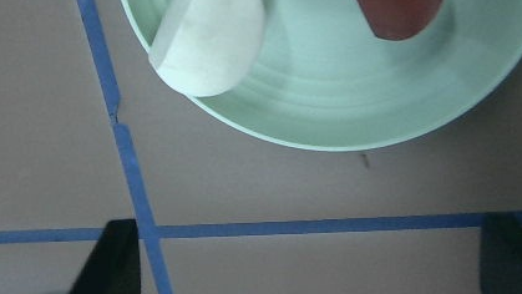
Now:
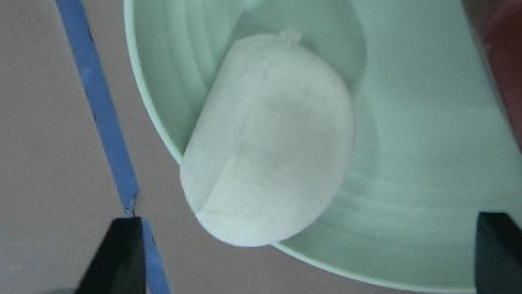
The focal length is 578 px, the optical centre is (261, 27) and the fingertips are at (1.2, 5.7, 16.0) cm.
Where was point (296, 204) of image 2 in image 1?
[224, 65]
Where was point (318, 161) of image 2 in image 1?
[238, 34]
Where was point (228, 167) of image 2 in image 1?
[178, 34]
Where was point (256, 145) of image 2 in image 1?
[195, 20]
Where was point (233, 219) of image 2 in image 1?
[182, 72]
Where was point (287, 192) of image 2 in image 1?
[217, 54]
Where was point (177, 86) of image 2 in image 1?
[147, 1]
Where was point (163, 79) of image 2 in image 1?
out of view
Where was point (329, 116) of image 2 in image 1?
[245, 4]
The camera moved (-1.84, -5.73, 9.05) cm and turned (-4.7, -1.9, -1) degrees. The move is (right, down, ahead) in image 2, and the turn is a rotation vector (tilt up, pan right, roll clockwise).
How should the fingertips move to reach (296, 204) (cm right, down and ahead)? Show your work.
Same point in image 1: (224, 65)
Lens distortion: small
Corrected for the turn = (224, 65) rotated by (4.7, 1.9, 1) degrees = (243, 17)
Shift in y = 17 - 204 = -187 px
Pixels from centre = 17 - 27 = -10 px
Depth = (focal length · move down - pixels from centre · move ahead) / shift = (578 · (-5.73) - (-10) · 9.05) / (-187) = (-3311.94 - (-90.5)) / (-187) = -3221.44 / (-187) = 17.2 cm
Right of the camera = (x - centre x) · depth / focal length = (296 - 261) · 17.2 / 578 = 1.0 cm
Down from the camera = (y - centre y) · depth / focal length = (204 - 27) · 17.2 / 578 = 5.3 cm
Offset = (right, down, depth) - fingertips = (1.0, 5.3, 17.2) - (1.2, 5.7, 16.0) = (-0.2, -0.4, 1.2) cm
Between the fingers? maybe
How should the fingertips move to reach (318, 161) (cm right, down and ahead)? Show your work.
Same point in image 1: (238, 34)
Lens distortion: small
Corrected for the turn = (238, 34) rotated by (4.7, 1.9, 1) degrees = (257, -14)
Shift in y = -14 - 161 = -175 px
Pixels from centre = -14 - 27 = -41 px
Depth = (focal length · move down - pixels from centre · move ahead) / shift = (578 · (-5.73) - (-41) · 9.05) / (-175) = (-3311.94 - (-371.05)) / (-175) = -2940.89 / (-175) = 16.8 cm
Right of the camera = (x - centre x) · depth / focal length = (318 - 261) · 16.8 / 578 = 1.7 cm
Down from the camera = (y - centre y) · depth / focal length = (161 - 27) · 16.8 / 578 = 3.9 cm
Offset = (right, down, depth) - fingertips = (1.7, 3.9, 16.8) - (1.2, 5.7, 16.0) = (0.5, -1.8, 0.8) cm
Between the fingers? maybe
